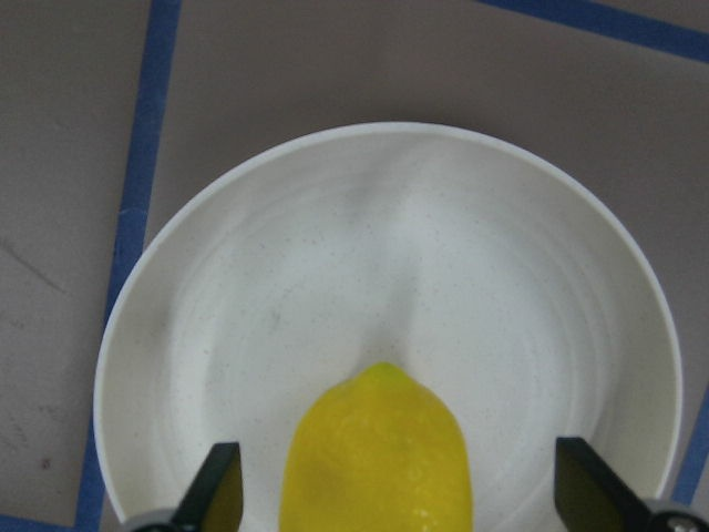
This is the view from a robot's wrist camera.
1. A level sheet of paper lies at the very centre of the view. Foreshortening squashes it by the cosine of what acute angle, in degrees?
approx. 10 deg
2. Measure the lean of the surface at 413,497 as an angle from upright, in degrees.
approx. 69 deg
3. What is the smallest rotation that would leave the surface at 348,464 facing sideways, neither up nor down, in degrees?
approx. 48 deg
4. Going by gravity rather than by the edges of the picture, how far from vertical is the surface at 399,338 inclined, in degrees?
approx. 89 deg
